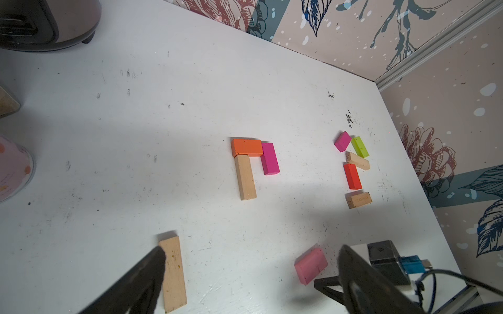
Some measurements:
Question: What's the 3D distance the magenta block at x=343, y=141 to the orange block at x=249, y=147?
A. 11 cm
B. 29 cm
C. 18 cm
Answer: B.

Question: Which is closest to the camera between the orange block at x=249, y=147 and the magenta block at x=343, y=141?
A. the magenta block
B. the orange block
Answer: B.

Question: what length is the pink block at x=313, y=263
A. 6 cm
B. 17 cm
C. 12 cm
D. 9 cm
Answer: A.

